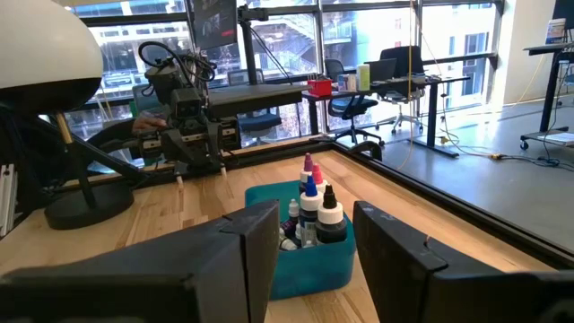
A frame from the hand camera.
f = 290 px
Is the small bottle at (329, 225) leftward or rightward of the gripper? right
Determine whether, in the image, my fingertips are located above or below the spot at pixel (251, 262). Above.
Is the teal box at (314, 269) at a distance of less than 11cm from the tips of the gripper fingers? Nope.
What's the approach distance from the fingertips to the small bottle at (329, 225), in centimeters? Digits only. 17.3
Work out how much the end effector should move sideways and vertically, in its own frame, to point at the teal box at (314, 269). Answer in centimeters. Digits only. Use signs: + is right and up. 1.3, -16.1
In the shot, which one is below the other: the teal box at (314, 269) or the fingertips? The teal box at (314, 269).
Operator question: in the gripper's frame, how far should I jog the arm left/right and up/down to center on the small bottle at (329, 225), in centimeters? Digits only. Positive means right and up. 2.9, -11.7
